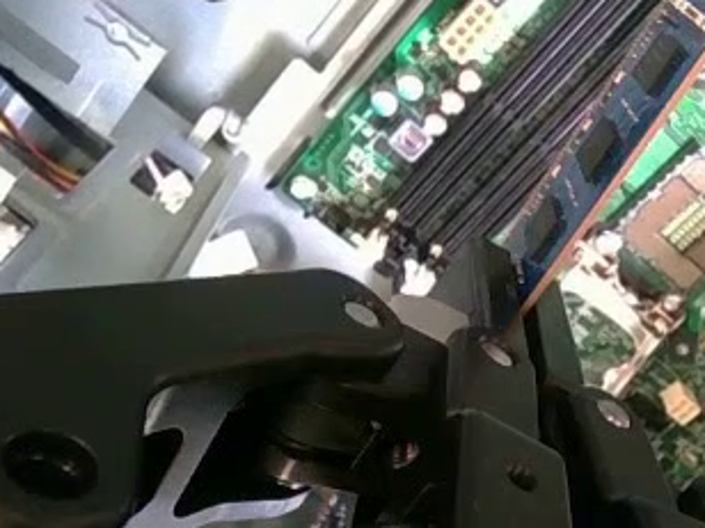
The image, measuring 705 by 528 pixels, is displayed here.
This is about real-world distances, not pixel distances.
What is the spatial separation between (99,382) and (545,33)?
9.12 inches

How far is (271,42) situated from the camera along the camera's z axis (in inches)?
12.33

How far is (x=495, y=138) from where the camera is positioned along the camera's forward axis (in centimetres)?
30.0

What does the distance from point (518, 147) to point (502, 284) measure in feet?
0.553

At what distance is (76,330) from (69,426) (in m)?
0.014

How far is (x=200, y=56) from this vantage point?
1.040 feet

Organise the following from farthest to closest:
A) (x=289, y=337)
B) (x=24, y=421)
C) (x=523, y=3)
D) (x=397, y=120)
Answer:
(x=397, y=120), (x=523, y=3), (x=289, y=337), (x=24, y=421)

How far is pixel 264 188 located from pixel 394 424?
0.752 ft

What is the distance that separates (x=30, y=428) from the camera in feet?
0.247

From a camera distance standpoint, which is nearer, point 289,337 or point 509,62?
point 289,337

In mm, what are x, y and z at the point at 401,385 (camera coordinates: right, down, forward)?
(6, 15, 110)

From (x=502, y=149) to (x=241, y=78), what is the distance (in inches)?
3.63

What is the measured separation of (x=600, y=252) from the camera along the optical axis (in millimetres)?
317

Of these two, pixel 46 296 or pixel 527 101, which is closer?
pixel 46 296

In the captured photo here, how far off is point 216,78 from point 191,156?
0.123ft

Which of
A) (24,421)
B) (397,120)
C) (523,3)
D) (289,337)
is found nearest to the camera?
(24,421)

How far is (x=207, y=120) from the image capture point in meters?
0.305

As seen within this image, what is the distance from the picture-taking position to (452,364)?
0.116 m

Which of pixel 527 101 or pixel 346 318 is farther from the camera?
pixel 527 101

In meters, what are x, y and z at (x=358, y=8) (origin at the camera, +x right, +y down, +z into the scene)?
(0.003, -0.084, 0.305)

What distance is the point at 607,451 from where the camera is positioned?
110mm

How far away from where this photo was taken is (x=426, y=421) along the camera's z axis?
0.106 meters

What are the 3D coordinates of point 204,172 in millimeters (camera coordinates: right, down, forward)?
(-45, -28, 291)
